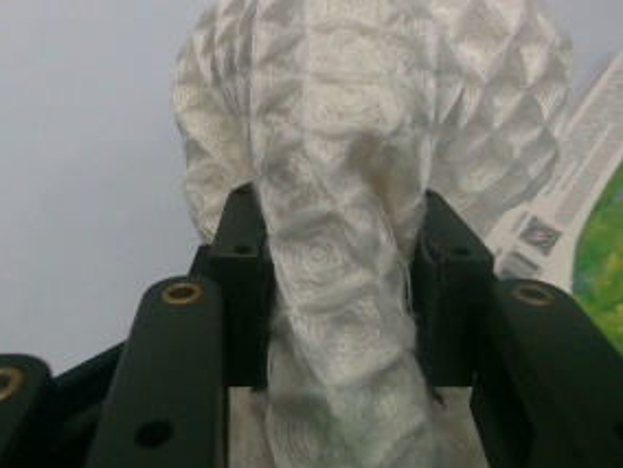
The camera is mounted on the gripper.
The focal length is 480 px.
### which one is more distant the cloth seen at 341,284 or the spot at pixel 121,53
spot at pixel 121,53

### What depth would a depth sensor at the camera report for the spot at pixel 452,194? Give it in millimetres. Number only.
109

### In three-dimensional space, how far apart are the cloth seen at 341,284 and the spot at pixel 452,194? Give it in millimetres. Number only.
47

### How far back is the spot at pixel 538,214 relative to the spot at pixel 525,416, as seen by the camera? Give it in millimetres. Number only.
153

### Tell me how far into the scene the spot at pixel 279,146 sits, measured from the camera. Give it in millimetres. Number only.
76

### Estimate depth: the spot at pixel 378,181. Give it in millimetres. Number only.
78

